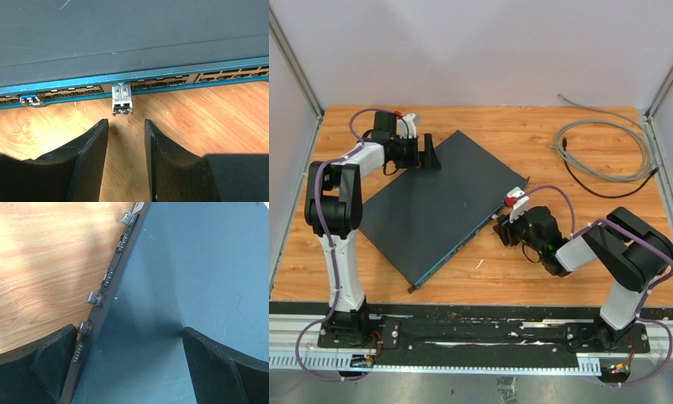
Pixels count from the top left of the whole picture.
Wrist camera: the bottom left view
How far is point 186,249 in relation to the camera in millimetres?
141

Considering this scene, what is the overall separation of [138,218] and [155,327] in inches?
3.19

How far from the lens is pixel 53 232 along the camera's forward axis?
0.134m

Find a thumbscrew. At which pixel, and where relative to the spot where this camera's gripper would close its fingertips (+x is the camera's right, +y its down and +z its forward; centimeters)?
(85, 327), offset (-3.2, -0.2, -1.5)

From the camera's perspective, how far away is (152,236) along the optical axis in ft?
0.417

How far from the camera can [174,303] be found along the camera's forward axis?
0.467ft

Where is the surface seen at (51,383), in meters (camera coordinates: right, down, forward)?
(-0.047, 0.045, 0.100)

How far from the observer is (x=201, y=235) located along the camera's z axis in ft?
0.481

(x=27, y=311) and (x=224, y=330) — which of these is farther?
(x=224, y=330)

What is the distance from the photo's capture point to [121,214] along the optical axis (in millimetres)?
156

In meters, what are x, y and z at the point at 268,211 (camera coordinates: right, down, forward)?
(0.132, -0.089, 0.180)

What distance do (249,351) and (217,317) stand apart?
69 mm

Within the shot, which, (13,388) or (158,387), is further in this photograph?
(158,387)

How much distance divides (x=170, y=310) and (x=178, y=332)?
0.069ft

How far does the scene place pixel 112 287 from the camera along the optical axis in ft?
0.414

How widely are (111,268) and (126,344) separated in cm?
5.9

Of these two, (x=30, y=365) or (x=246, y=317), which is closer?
(x=30, y=365)

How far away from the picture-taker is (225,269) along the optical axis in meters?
0.164
